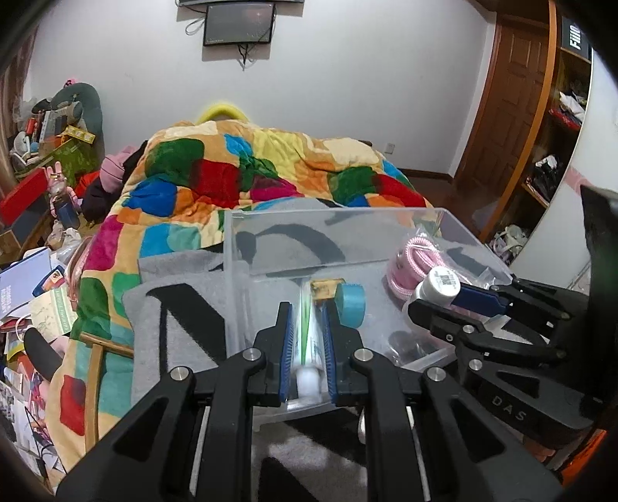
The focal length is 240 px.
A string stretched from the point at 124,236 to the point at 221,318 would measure 34.5 cm.
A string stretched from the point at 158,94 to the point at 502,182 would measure 265.0 cm.
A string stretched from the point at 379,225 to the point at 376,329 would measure 10.6 cm.
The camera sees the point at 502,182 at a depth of 145.1 cm.
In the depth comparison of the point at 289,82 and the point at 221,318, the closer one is the point at 221,318.
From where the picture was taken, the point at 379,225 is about 23.9 cm away.
